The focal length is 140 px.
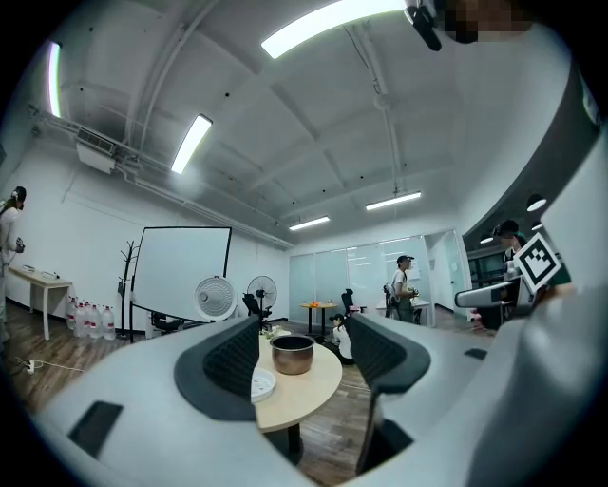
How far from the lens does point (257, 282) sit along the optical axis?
3.07 metres

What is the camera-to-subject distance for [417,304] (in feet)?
6.70

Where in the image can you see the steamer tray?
[262, 385]

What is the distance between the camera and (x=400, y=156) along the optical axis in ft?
8.43

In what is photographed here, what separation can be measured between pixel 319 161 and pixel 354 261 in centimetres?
284.3

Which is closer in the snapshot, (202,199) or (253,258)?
(202,199)

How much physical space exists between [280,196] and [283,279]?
2.83 metres

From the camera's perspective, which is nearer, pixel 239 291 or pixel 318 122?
pixel 318 122

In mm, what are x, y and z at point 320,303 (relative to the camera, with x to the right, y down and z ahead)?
(398, 1457, 3425)

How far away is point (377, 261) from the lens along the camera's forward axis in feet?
12.12

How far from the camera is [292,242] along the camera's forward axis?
18.018 feet

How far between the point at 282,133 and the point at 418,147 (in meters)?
2.89

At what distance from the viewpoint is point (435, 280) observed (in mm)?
2733

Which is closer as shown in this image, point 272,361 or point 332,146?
point 272,361

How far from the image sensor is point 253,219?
13.992 feet

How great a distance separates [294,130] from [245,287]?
3946 millimetres

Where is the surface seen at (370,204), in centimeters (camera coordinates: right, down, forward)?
(144.4, -89.3, 289.2)

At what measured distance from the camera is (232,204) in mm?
3733
